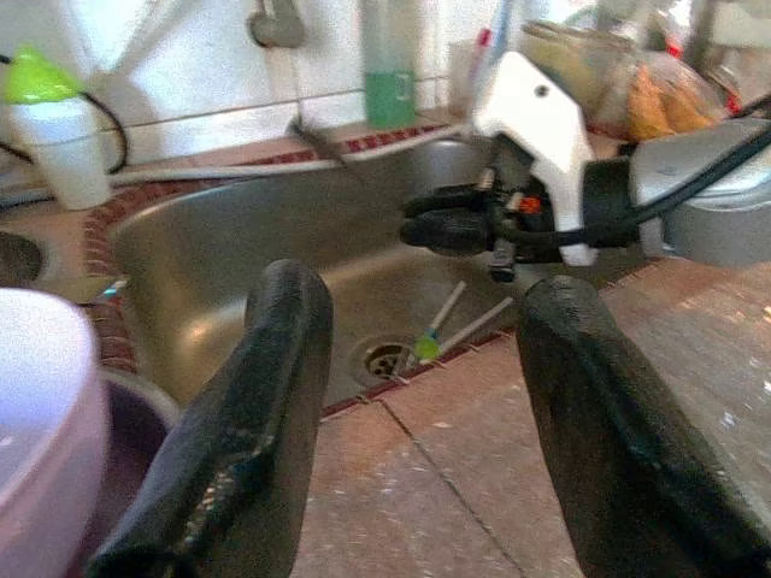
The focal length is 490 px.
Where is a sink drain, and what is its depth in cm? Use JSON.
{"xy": [378, 360], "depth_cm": 46.4}
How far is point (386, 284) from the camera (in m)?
0.56
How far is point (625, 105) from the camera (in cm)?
48.0
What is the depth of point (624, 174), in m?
0.23
